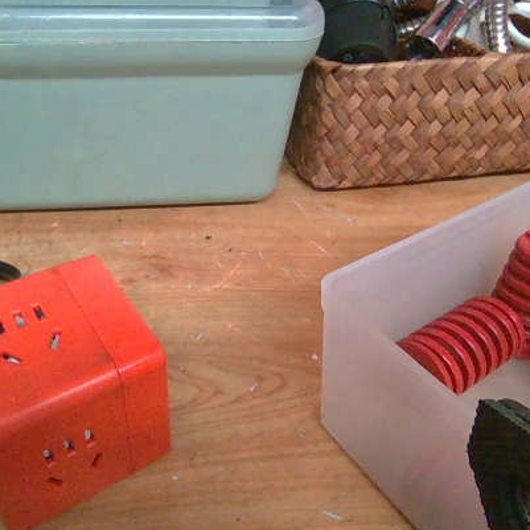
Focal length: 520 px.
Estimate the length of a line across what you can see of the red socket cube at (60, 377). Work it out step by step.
True size ≈ 7.8 cm
Opposite edges: (23, 276), (102, 489)
Size in the image = √((102 - 23)² + (489 - 276)²) = 227 px
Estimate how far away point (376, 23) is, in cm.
30.3
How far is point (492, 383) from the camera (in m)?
0.219
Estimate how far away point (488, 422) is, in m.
0.088
